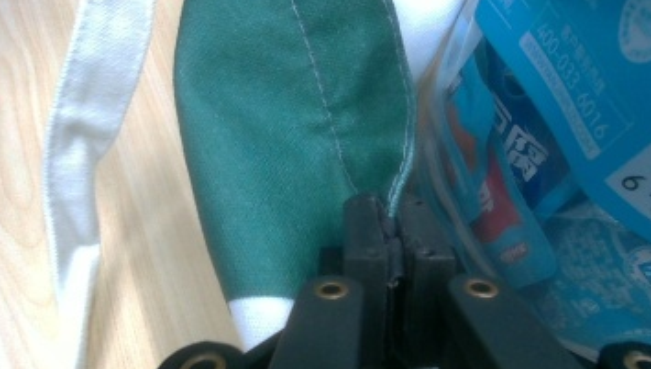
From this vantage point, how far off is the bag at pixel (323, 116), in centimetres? Roughly 13.5 cm
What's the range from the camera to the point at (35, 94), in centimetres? Roughly 23.5 cm
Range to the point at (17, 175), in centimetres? Roughly 21.0 cm
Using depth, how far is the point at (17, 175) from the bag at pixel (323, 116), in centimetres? Roughly 17.5 cm
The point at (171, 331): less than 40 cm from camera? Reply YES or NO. YES
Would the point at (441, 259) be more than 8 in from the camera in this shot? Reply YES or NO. NO
